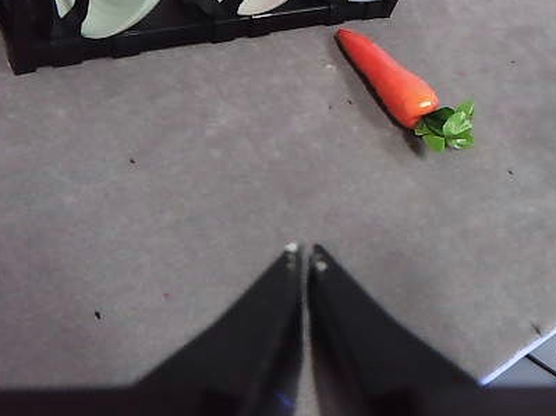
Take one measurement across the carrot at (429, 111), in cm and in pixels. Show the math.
True size: about 14.1 cm
Endpoints: (352, 63), (473, 138)
Apparent size = sqrt((473 - 352)^2 + (138 - 63)^2) = 142 px
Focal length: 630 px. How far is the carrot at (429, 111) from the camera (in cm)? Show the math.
Depth = focal length * true size / apparent size = 630 * 14.1 / 142 = 62.6 cm
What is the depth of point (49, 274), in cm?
39.2
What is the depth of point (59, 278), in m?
0.39
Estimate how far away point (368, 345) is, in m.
0.09
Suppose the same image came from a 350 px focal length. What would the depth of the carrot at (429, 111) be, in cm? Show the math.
Depth = focal length * true size / apparent size = 350 * 14.1 / 142 = 34.8 cm
